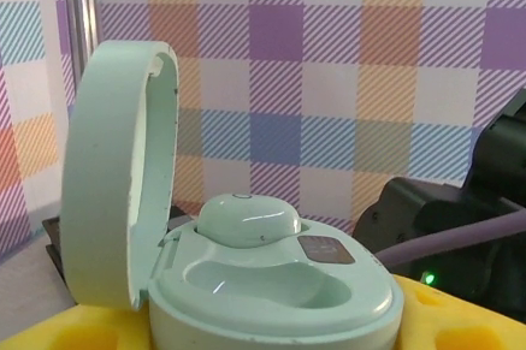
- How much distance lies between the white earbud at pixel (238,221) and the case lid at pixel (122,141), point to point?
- 3.7 cm
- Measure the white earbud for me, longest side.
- 2.0 cm
